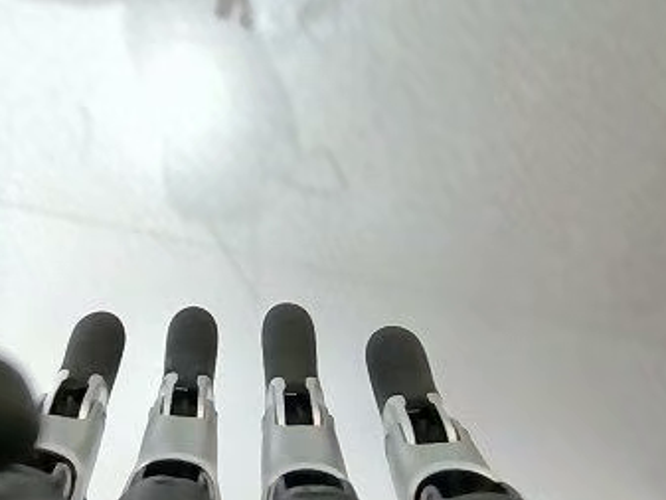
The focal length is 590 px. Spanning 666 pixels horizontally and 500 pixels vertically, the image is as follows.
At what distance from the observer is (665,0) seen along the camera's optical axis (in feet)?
2.058

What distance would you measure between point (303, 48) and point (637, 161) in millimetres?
341

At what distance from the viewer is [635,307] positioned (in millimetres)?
715

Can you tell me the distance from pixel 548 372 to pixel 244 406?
34.2cm

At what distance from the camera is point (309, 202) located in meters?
0.608

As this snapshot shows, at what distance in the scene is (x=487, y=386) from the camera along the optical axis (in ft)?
2.344

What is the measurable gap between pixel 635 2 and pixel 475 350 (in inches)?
13.68

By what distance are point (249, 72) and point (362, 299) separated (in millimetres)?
256

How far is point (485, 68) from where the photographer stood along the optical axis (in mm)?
610

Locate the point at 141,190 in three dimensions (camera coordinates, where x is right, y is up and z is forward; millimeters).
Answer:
(-188, 61, 571)

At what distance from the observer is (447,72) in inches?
23.76

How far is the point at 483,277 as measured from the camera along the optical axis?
2.206ft

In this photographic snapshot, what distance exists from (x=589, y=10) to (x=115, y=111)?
430mm

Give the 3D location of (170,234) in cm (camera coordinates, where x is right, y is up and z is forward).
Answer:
(-16.3, 1.9, 58.9)

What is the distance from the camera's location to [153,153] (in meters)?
0.563

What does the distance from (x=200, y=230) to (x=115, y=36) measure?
0.631 feet

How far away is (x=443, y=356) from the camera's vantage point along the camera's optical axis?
692mm

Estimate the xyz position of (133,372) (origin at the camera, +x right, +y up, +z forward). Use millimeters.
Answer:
(-223, -137, 631)
